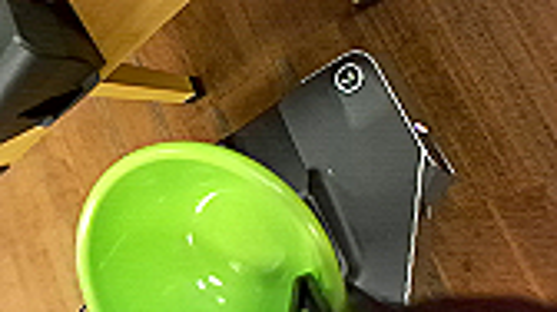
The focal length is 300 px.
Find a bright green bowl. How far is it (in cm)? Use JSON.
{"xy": [200, 237], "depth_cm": 16.9}
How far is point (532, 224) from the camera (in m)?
0.713
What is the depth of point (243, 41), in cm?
104.3
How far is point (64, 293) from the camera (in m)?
1.824
